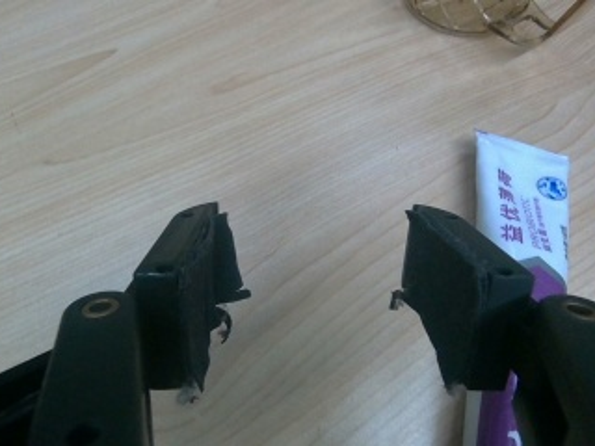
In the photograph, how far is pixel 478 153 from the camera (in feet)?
0.603

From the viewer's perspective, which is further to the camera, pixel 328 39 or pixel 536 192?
pixel 328 39

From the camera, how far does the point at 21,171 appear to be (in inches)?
7.39

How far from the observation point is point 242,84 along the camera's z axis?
0.211m

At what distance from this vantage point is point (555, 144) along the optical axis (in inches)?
7.98

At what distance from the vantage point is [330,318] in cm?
16.7

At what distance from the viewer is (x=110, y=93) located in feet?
0.678

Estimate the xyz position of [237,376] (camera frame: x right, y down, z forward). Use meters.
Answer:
(-0.024, 0.060, 0.157)

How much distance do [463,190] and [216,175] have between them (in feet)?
0.379

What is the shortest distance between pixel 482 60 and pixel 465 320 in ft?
0.625

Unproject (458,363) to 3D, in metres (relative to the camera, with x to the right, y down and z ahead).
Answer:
(0.031, 0.027, 0.080)

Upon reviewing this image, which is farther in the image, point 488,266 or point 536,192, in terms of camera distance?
point 536,192

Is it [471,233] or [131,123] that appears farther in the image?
[131,123]

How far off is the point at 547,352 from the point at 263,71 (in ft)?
0.621

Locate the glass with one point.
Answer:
[486,15]

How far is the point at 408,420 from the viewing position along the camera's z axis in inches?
6.06

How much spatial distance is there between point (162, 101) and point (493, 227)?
16.6 centimetres

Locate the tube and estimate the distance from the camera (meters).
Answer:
(525,231), 0.163 meters

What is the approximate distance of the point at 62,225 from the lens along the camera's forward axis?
0.178 meters
